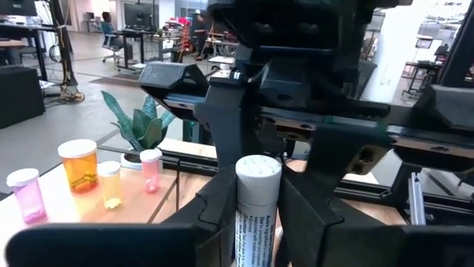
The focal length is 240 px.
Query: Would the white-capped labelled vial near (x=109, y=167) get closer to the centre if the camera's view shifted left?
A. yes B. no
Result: A
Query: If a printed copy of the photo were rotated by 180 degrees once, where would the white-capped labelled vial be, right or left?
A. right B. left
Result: A
